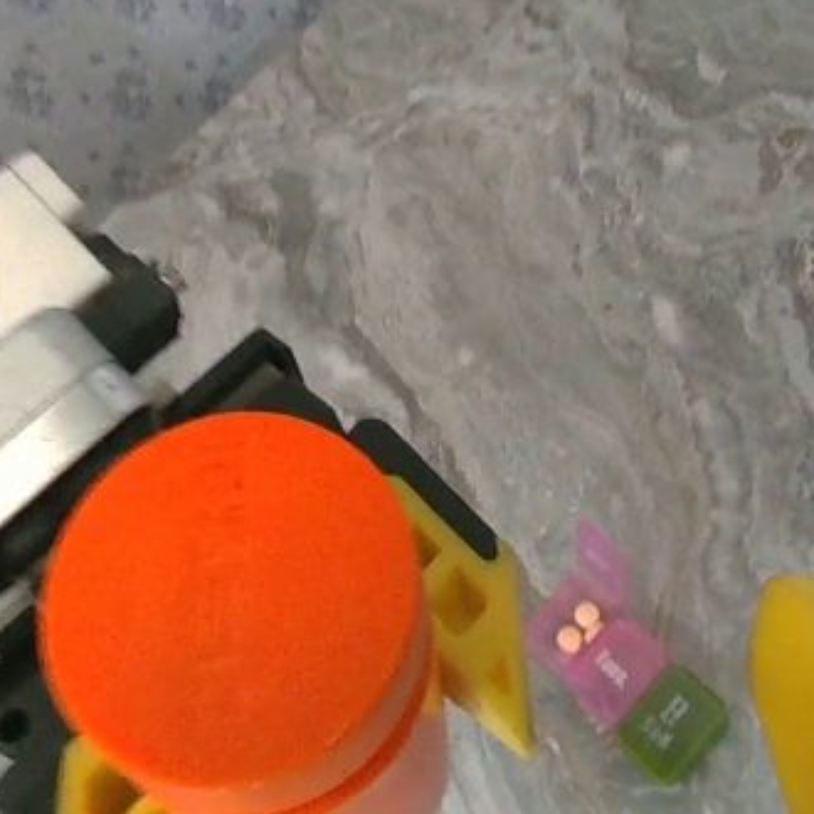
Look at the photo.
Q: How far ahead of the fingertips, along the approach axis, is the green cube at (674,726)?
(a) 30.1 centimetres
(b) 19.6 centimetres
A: (b)
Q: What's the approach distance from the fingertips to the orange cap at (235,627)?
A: 1.9 centimetres
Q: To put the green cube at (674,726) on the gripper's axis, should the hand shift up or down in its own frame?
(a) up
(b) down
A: (b)
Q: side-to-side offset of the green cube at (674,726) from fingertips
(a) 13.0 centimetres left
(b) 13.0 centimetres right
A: (b)
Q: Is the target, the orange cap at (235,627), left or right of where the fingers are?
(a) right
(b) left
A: (b)
